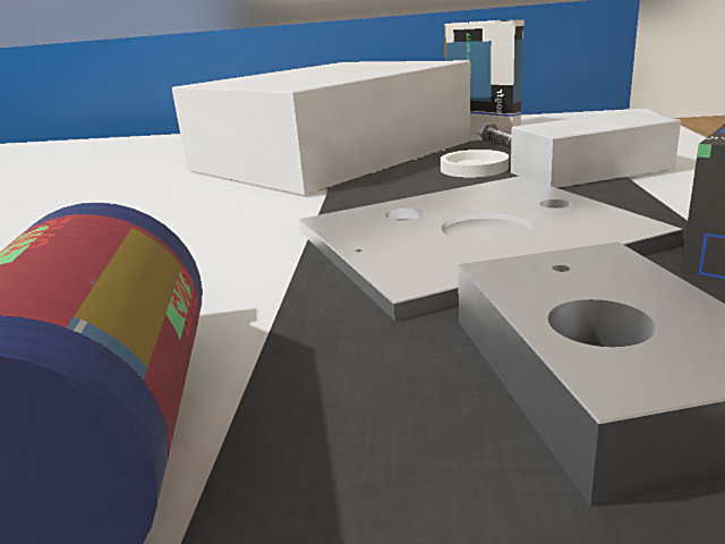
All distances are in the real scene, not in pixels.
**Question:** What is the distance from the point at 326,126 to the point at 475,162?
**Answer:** About 125 mm

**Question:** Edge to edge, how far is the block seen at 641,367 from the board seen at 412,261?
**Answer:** About 14 mm

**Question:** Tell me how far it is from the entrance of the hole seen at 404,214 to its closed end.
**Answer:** About 6 mm

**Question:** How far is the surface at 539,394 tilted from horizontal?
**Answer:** About 90°

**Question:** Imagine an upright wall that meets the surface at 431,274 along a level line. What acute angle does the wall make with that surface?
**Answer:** About 90°

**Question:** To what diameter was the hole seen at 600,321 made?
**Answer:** About 30 mm

